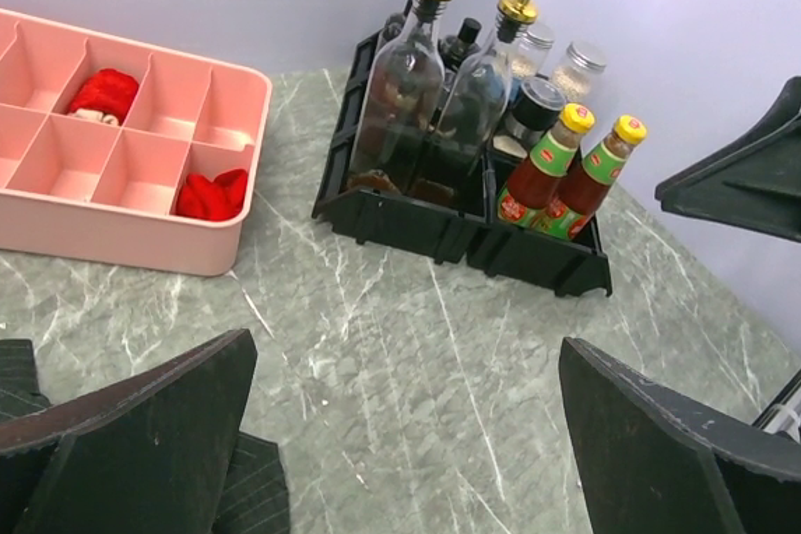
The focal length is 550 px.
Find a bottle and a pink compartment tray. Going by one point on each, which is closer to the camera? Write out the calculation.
Bottle: pixel (530, 188), depth ≈ 57.0 cm
Pink compartment tray: pixel (76, 188), depth ≈ 51.6 cm
Comparison: 51.6 < 57.0
Closer to the camera: pink compartment tray
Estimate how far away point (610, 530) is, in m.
0.107
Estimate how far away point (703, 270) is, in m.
0.775
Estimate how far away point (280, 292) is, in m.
0.525
